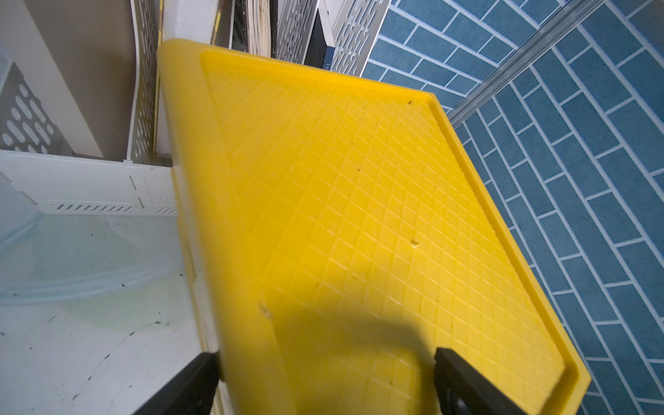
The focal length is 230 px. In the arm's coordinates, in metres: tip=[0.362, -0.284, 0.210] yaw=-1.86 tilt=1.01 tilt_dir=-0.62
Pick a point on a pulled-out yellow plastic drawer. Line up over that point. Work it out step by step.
Pulled-out yellow plastic drawer: pixel (356, 261)
Going straight down, the gripper lands at: (324, 354)
Offset right in the picture ≈ 0.004 m
Offset up in the picture ≈ 0.032 m
Picture right, in the arm's axes = (cos(yaw), sin(yaw)) = (cos(-1.86), sin(-1.86)) = (-0.285, -0.958)
Picture up, in the arm's axes = (-sin(yaw), cos(yaw)) = (0.958, -0.285)
Move = offset right × picture right + offset up × picture up = 0.004 × (-0.285, -0.958) + 0.032 × (0.958, -0.285) = (0.030, -0.013) m
Target = tip + move = (0.362, -0.284) + (0.030, -0.013) = (0.392, -0.297) m
Length of the move = √(0.030² + (-0.013)²) = 0.033 m
Lined up already (within 0.02 m)? 0.033 ≥ 0.02, so no
